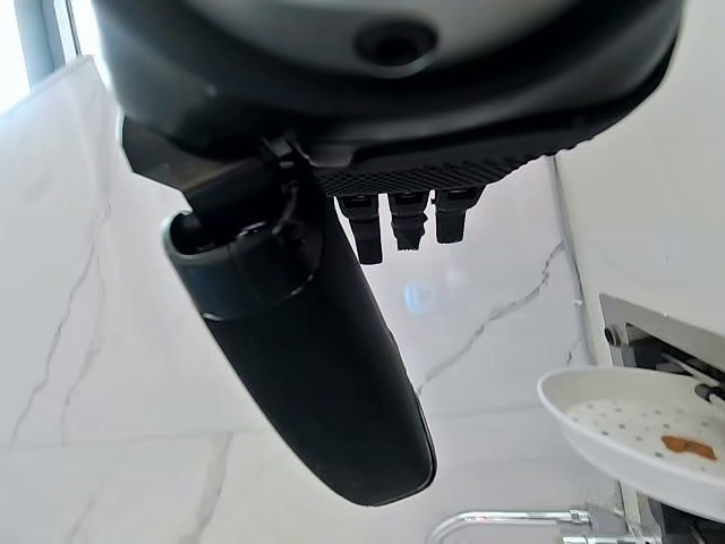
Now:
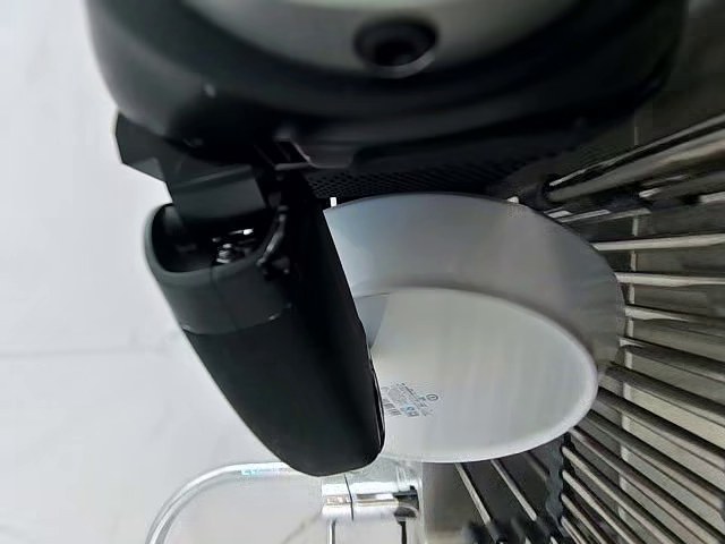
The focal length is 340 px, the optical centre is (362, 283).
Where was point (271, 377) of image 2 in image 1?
on the gripper
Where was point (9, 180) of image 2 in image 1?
hidden
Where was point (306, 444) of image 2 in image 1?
on the gripper
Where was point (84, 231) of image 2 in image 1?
hidden
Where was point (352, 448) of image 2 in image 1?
on the gripper
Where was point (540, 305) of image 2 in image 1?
out of view
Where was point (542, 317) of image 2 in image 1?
out of view
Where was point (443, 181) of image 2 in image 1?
on the gripper
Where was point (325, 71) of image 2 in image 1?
on the gripper
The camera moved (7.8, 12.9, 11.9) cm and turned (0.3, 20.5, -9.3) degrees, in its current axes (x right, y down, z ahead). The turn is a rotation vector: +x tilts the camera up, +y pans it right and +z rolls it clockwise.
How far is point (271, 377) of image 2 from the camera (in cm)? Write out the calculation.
Match in image 1: it moves with the camera, so can't triangulate
Estimated depth ~ 6.6 cm
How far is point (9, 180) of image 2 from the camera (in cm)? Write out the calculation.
Match in image 1: hidden, so can't triangulate
Estimated depth ~ 41.0 cm
